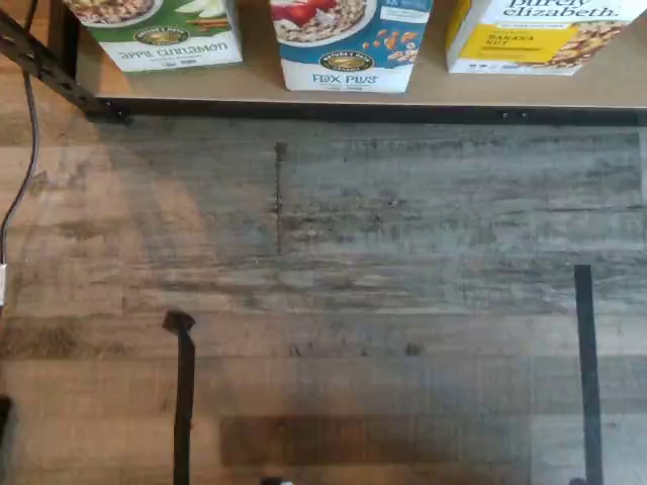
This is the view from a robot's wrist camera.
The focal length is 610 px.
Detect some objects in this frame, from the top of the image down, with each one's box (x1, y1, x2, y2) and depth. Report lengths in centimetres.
white yellow cereal box: [447, 0, 647, 76]; 54.4 cm
blue cereal box: [271, 0, 433, 93]; 53.2 cm
shelf with black frame: [51, 0, 647, 125]; 64.4 cm
green cereal box: [64, 0, 242, 72]; 55.4 cm
black tape strip: [574, 265, 604, 485]; 70.6 cm

